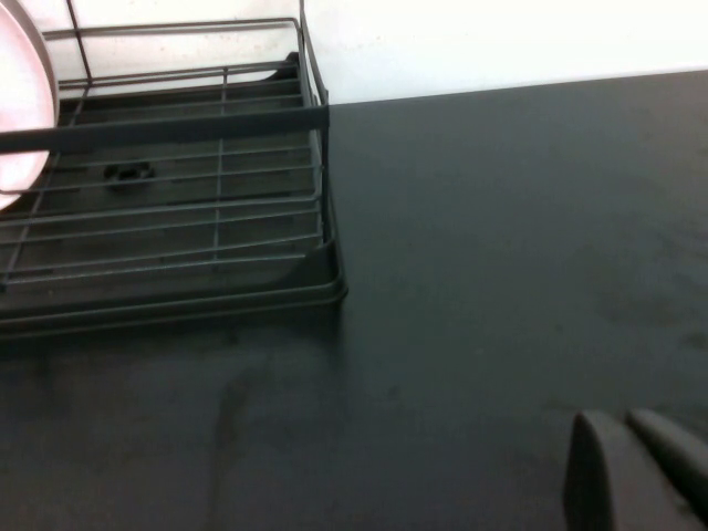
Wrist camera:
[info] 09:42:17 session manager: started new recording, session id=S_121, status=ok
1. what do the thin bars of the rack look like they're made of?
dark metal wire
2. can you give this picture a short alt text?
black dish rack on a dark countertop
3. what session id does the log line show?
the session id in the log is S_121.
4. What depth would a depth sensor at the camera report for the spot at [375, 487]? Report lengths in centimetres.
32.4 cm
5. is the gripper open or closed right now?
closed, or nearly closed
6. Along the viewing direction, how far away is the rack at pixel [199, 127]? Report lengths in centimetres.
33.8 cm
